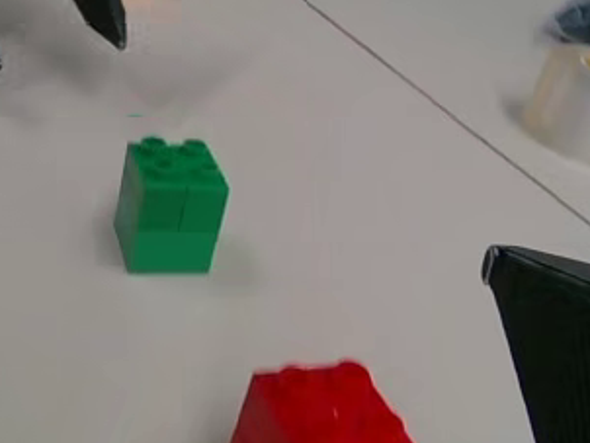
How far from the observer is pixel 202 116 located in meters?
0.395

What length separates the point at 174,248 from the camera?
0.892ft

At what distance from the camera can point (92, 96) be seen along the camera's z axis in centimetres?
38.3

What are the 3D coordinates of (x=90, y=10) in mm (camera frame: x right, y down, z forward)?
(-103, -107, 379)

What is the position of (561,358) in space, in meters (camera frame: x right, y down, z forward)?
(0.028, 0.015, 0.089)

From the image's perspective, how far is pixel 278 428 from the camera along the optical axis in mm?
180

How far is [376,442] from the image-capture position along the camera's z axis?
18.1cm

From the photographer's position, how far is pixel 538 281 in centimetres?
9.3

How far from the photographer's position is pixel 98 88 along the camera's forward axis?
0.390 m

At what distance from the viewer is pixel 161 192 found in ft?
0.845

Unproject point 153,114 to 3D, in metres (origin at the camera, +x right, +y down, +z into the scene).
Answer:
(-0.071, -0.054, 0.382)

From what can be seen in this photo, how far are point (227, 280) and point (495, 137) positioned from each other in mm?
244

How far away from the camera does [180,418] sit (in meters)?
0.222
